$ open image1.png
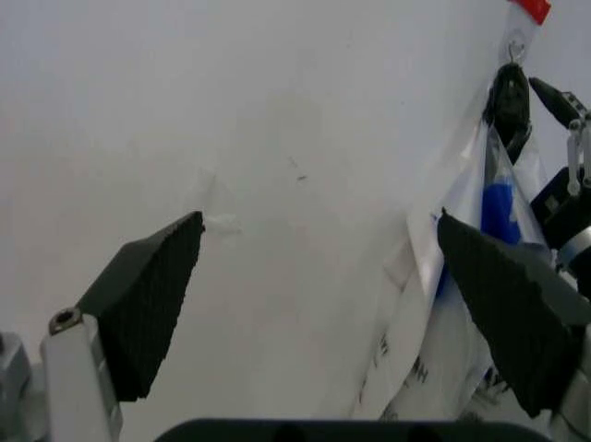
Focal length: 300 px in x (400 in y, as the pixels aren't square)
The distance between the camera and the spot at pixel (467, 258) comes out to 106 mm.
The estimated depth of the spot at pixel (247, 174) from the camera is 400 mm.
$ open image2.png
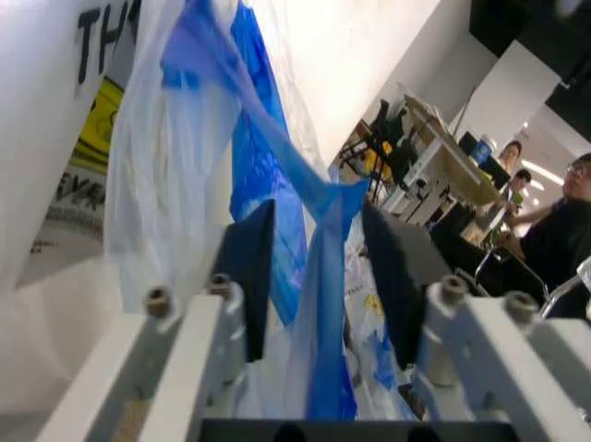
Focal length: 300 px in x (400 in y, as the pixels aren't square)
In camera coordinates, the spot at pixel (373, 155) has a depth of 3419 mm.
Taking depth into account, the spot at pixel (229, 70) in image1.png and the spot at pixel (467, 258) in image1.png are 337 mm apart.
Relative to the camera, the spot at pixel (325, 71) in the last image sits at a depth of 467 mm.
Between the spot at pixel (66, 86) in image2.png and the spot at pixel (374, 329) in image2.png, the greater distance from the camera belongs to the spot at pixel (374, 329) in image2.png.
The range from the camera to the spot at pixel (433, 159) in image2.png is 1771 mm.
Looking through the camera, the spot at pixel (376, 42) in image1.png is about 381 mm away.
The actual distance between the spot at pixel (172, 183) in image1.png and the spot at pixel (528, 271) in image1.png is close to 386 mm.
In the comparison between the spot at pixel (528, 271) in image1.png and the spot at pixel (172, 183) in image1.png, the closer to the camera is the spot at pixel (528, 271) in image1.png.
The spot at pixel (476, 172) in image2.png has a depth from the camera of 1584 mm.
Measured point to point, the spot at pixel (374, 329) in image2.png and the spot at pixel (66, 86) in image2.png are 783 mm apart.
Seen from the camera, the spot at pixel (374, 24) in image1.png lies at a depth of 377 mm.
